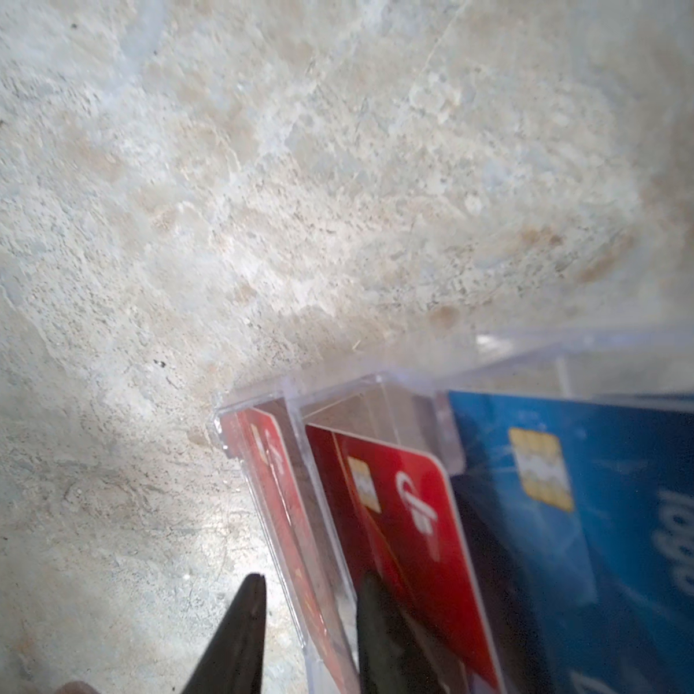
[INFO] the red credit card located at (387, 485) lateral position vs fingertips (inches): 0.7 to the right
